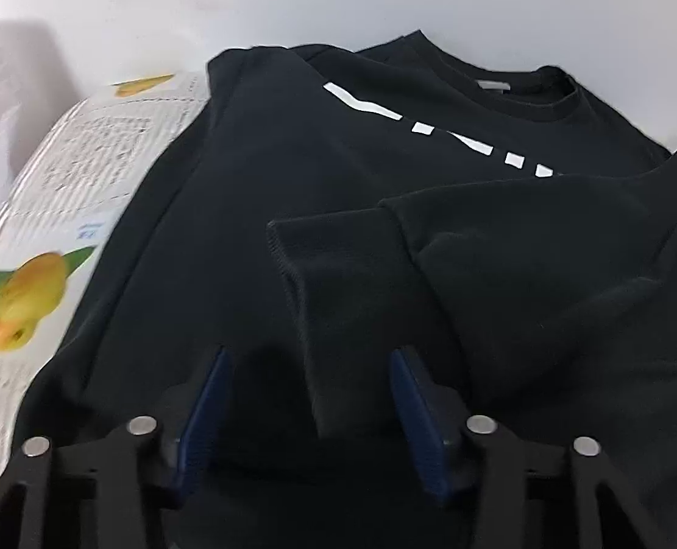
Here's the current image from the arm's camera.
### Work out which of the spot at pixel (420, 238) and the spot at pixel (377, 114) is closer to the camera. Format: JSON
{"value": "spot at pixel (420, 238)"}

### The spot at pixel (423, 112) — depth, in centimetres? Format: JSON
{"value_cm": 25.1}

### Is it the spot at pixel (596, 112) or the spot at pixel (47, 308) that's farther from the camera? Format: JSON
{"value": "spot at pixel (596, 112)"}

